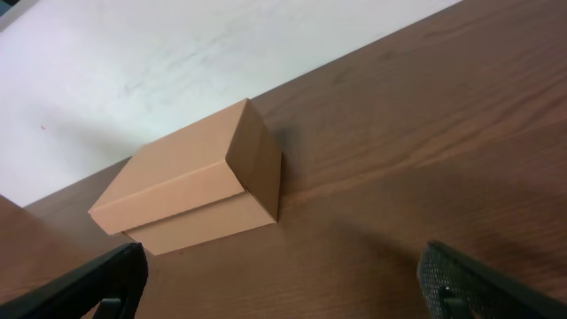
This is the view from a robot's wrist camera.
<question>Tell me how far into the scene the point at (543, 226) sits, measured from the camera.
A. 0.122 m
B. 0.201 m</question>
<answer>B. 0.201 m</answer>
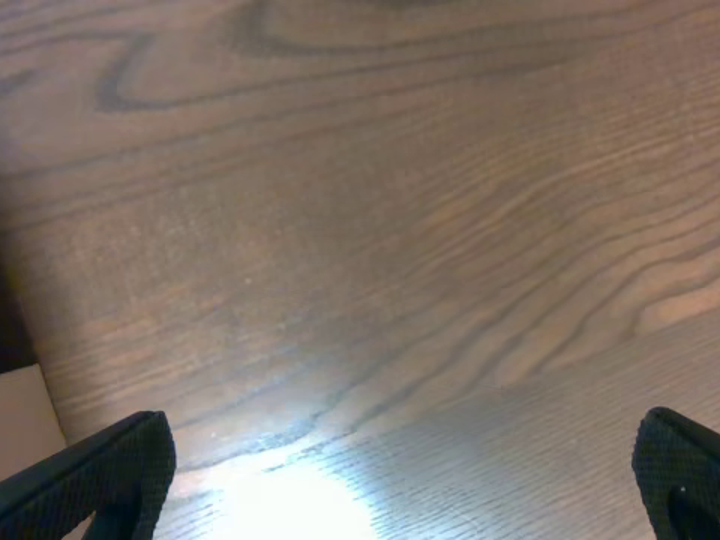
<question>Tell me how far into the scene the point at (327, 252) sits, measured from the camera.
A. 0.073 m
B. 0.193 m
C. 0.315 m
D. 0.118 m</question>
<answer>C. 0.315 m</answer>
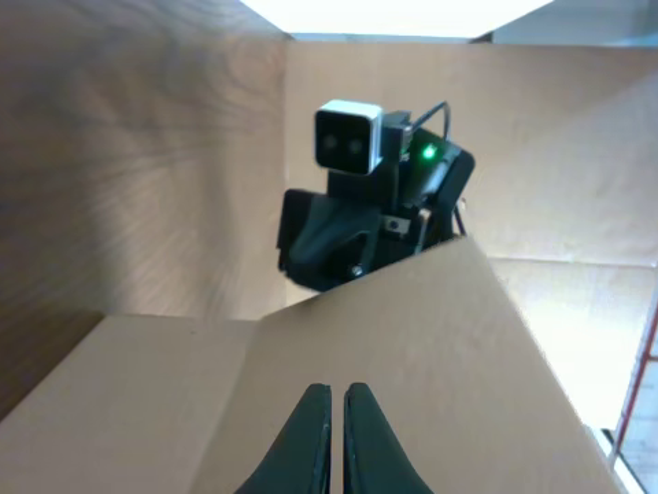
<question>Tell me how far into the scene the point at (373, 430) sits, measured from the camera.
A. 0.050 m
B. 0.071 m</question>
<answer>B. 0.071 m</answer>
